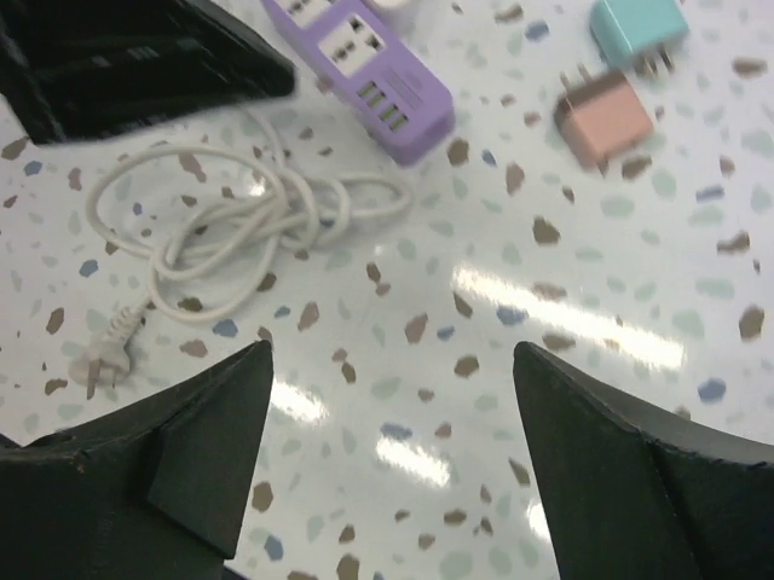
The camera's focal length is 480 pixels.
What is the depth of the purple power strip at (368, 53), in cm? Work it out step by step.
True span: about 5.2 cm
Edges: (332, 88), (392, 31)
Span in pixels = sqrt((392 - 332)^2 + (88 - 31)^2) = 83 px
Distance from the camera = focal length * true span / span in pixels = 480 * 5.2 / 83 = 30.1 cm
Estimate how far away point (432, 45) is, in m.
0.328
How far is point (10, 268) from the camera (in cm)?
35.9
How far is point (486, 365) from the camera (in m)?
0.294
